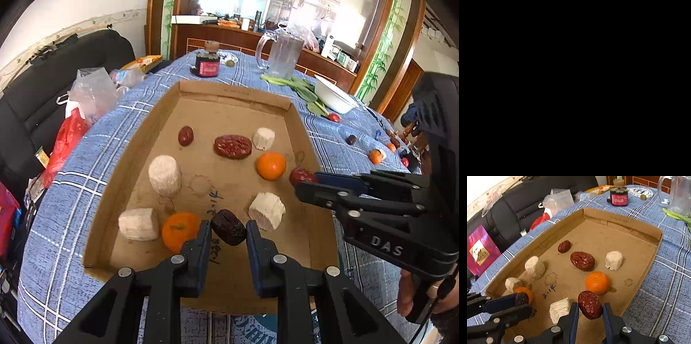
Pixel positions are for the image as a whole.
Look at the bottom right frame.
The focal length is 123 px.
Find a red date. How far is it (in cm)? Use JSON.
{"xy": [590, 305], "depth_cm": 11.7}
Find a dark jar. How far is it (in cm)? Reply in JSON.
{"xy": [619, 197], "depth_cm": 31.2}
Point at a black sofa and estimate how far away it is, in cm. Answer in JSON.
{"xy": [543, 192], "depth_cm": 82.3}
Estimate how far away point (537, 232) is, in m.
0.293
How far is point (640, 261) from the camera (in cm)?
20.1
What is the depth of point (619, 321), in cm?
9.0
